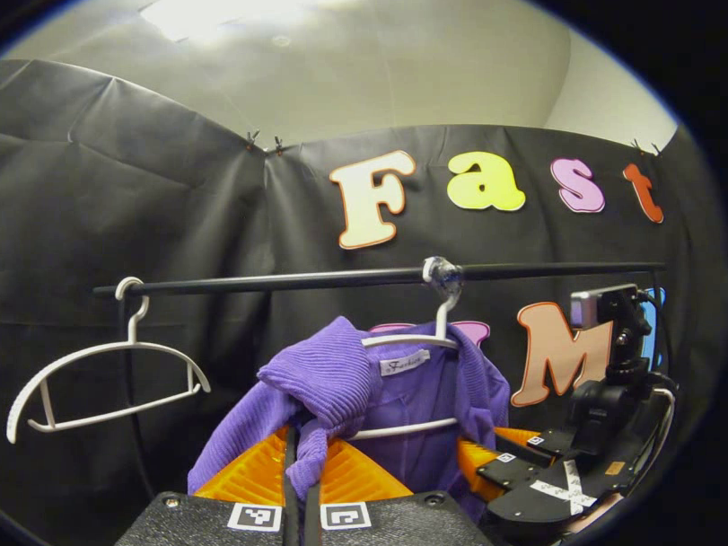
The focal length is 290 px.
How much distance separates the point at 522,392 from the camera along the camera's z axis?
549mm

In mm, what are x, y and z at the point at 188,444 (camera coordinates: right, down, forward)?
(-350, 417, 418)

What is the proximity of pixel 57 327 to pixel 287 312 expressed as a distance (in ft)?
1.96

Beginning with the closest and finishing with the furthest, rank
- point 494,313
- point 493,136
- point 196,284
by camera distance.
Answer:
1. point 196,284
2. point 494,313
3. point 493,136

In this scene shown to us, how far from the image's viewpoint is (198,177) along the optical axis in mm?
644

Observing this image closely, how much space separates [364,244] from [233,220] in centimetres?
38.7

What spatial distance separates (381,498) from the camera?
2.67 inches

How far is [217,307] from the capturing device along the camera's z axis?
0.60 metres

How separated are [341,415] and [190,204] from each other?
69.4cm

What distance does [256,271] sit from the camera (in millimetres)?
790

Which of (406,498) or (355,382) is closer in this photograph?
(406,498)

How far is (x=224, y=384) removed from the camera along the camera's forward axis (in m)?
0.57

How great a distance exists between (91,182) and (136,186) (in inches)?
4.69

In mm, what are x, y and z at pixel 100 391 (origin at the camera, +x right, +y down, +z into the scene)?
(-419, 219, 277)

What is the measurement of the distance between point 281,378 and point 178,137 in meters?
0.81

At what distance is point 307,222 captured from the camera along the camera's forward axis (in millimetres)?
876

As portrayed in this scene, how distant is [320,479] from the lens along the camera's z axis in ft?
0.26

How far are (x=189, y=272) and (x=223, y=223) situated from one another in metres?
0.22

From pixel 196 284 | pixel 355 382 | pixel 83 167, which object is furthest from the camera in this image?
pixel 83 167

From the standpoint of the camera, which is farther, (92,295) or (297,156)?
(297,156)

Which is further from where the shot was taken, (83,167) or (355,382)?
(83,167)

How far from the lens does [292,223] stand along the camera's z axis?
2.923 ft

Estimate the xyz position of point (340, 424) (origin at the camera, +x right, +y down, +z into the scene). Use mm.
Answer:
(-8, 83, 121)
